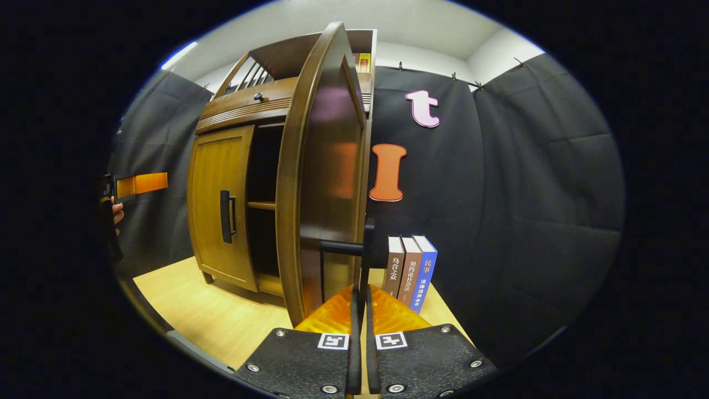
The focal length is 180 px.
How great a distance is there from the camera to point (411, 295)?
1.335 feet

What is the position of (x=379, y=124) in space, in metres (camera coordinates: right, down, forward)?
(0.120, -0.454, 0.810)

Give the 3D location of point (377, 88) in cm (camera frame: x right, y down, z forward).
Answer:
(12.1, -74.1, 79.4)

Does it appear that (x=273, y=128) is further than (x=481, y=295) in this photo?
No

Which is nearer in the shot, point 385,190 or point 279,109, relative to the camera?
point 279,109

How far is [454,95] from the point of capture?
30.48 inches

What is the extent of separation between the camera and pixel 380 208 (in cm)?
84.0

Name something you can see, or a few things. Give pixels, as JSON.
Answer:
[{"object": "wooden table", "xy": [221, 316]}]

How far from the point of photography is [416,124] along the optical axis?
2.625 ft

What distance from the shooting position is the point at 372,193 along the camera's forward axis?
0.83 meters

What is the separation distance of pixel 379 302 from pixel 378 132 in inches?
33.94

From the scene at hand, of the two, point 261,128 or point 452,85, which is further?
point 452,85

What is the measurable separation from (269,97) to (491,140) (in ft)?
3.61

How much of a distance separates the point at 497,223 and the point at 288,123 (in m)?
1.05

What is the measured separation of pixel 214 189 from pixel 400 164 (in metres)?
0.78

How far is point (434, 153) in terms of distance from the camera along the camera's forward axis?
2.649 ft

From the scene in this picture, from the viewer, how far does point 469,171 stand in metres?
0.80

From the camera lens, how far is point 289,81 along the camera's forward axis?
339mm
